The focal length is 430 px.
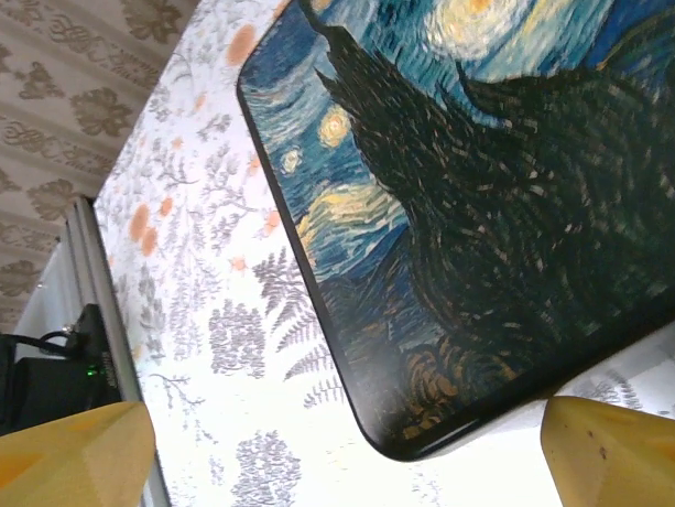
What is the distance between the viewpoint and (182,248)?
36.9 cm

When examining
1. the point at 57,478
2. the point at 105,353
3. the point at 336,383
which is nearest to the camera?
the point at 57,478

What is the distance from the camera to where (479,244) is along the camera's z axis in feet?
0.323

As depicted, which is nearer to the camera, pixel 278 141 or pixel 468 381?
pixel 468 381

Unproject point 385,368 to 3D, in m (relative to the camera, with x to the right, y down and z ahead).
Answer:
(0.012, 0.029, 0.107)

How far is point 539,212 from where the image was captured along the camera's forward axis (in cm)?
9.1

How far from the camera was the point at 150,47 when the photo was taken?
1.799 ft

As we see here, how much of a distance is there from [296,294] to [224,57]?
0.266 meters

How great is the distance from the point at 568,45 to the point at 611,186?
0.036m

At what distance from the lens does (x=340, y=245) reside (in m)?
0.127

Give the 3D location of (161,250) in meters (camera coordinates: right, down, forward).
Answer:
(-0.162, -0.002, 0.395)

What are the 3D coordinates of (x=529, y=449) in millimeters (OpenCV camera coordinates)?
(72, 73, 158)

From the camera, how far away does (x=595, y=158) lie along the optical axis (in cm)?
8.6

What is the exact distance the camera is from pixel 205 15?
459mm

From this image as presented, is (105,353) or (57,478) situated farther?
(105,353)

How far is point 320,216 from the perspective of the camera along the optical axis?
0.136 m

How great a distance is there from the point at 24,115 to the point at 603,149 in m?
0.634

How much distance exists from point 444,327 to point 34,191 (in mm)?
652

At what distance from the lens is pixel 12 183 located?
55.9 cm

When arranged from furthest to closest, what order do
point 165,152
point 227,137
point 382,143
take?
point 165,152
point 227,137
point 382,143

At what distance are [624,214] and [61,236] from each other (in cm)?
70.9

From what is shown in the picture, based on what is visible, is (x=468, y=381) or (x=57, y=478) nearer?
(x=57, y=478)

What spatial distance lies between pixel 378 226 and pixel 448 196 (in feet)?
0.072
